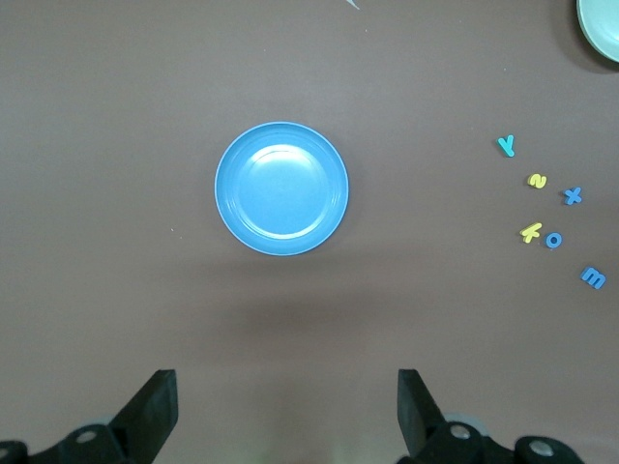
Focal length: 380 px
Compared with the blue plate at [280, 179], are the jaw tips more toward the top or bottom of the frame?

The jaw tips are nearer the bottom of the frame than the blue plate at [280, 179].

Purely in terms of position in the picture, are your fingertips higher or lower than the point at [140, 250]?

In the picture, the fingertips appear lower than the point at [140, 250].

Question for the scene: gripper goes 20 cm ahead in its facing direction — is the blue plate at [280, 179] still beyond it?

Yep.

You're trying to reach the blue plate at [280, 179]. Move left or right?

Confirmed: left.

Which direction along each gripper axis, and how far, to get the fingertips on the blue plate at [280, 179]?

Move the gripper 3.8 cm left, 11.2 cm up and 41.5 cm forward.

